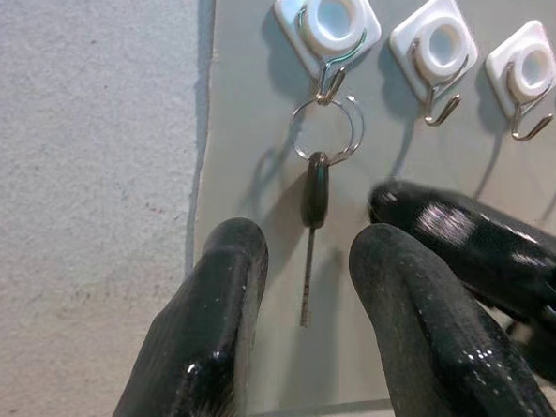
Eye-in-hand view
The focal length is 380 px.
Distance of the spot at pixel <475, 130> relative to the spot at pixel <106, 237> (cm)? 18.2
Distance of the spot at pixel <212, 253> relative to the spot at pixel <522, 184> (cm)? 20.5
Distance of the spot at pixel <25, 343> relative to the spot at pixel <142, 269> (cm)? 5.2
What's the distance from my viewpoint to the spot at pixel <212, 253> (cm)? 7.8
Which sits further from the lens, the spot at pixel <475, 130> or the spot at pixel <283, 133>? spot at pixel <475, 130>
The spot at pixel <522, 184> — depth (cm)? 21.4
